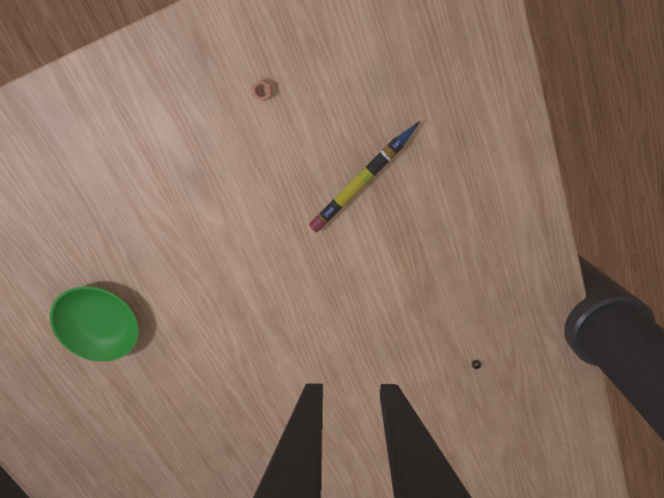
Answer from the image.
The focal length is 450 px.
Q: Hey, which is nearer the camera, the bowl at (93, 324) or the nut at (255, 91)?
A: the nut
Q: Hey, which is nearer the camera, the marker at (361, 178) or point (442, 326)?
A: the marker at (361, 178)
Q: Hey, which is nearer the camera, point (288, 51) or point (584, 51)?
A: point (288, 51)
Q: Hey, which is nearer the camera, point (592, 222) or point (145, 307)?
A: point (145, 307)
Q: How far from the camera would you say point (132, 148) is? Use inches.
A: approx. 17.0 inches
Q: Find the distance between point (14, 116) and the camera. Use inches.
A: approx. 16.6 inches
